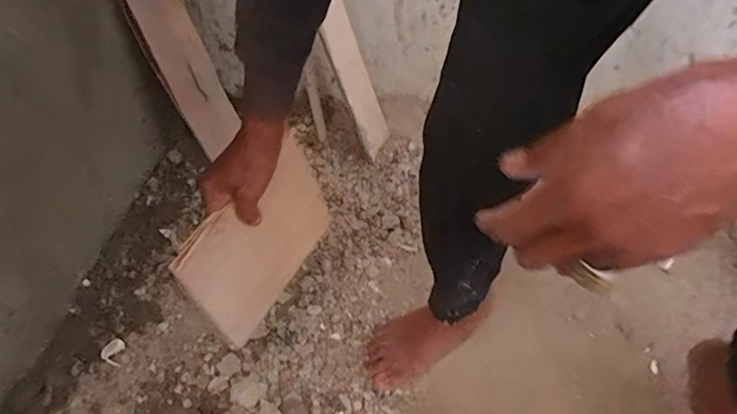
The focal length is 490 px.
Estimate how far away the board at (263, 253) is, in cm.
59.5
